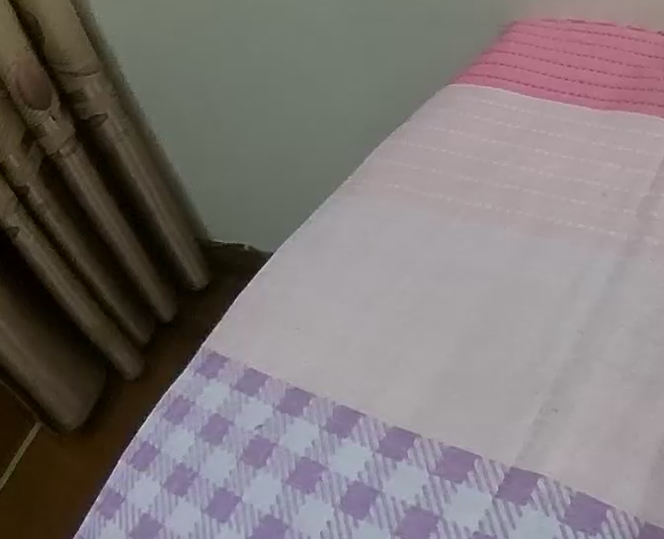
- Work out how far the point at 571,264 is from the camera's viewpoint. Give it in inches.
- 10.1 in or so.
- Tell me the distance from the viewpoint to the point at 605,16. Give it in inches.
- Its depth is about 17.1 in.
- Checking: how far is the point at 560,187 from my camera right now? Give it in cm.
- Its depth is about 29.8 cm.
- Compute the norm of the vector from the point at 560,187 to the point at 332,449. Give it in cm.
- The distance is about 17.8 cm.
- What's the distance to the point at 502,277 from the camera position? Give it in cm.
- Its depth is about 26.2 cm.
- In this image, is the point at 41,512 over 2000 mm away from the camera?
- nope
